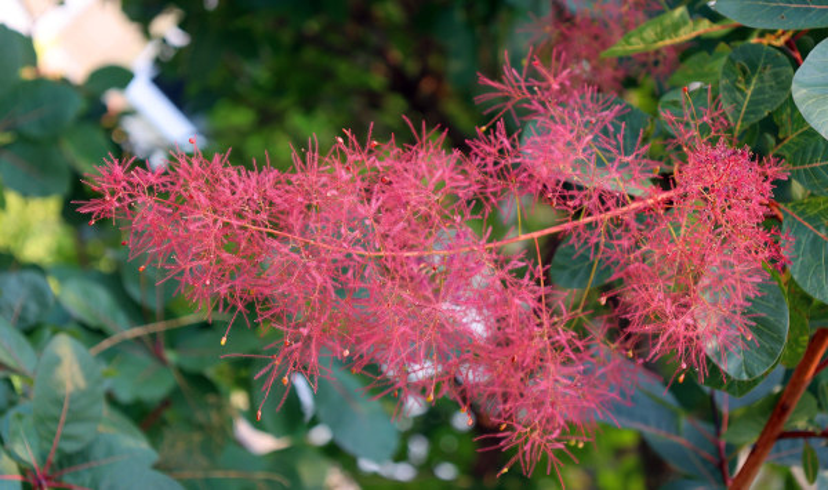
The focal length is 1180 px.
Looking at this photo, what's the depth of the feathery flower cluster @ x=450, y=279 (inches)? ~15.1 in.
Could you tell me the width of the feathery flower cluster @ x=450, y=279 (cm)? ~12.8 cm.
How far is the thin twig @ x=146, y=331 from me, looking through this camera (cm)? ~57.5 cm.
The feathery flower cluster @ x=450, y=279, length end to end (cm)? ~22.9 cm.
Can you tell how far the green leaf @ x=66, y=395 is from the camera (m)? ~0.459 m.
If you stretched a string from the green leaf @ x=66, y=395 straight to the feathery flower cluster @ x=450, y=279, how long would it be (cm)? ~17.2 cm.
